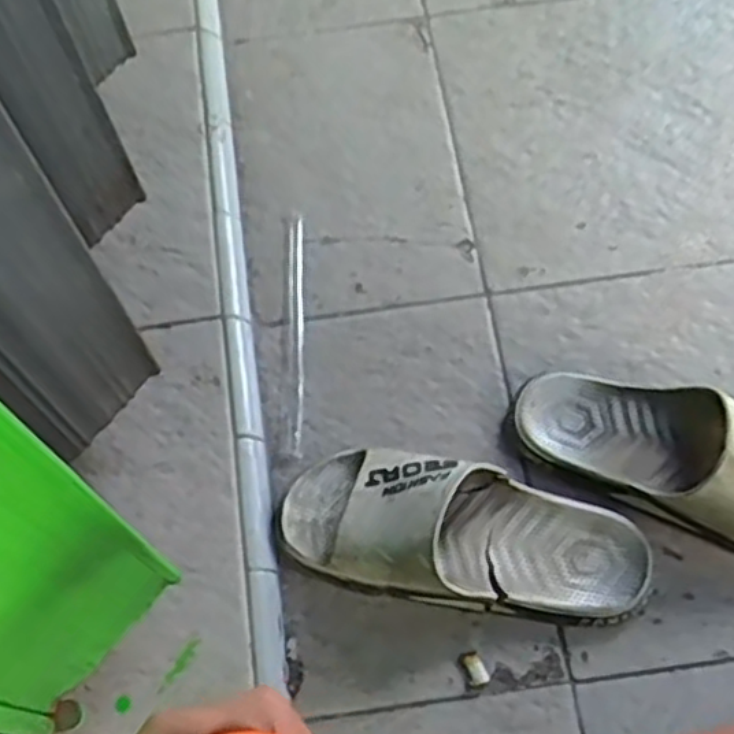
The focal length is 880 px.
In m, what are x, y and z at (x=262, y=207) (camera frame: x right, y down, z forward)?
(-0.085, -0.127, 0.733)

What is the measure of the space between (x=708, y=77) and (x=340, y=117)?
0.31 m

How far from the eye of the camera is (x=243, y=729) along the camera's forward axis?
324 mm

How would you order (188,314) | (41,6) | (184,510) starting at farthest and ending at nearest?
(188,314) → (184,510) → (41,6)

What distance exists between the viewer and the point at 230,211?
0.72 m

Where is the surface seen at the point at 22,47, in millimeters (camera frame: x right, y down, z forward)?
(-195, -179, 523)

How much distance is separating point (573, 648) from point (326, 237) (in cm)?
36.5

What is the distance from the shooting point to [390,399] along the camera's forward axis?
25.52 inches

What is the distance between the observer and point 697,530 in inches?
22.85

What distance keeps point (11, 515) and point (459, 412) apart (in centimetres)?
35.0

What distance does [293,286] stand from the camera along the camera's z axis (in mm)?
696

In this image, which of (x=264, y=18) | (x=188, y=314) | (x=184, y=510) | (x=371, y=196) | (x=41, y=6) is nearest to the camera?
(x=41, y=6)

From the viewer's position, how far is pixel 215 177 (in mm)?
738

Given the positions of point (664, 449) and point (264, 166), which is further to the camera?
point (264, 166)

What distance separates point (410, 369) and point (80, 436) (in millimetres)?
241

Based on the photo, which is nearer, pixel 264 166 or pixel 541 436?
pixel 541 436

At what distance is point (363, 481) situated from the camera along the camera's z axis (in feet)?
1.90

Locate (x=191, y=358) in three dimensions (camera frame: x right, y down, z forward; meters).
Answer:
(-0.129, -0.005, 0.649)

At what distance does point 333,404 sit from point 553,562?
195 mm

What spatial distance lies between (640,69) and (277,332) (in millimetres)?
388

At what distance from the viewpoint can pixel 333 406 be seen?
0.65 meters

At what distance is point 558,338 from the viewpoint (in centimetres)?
66.7
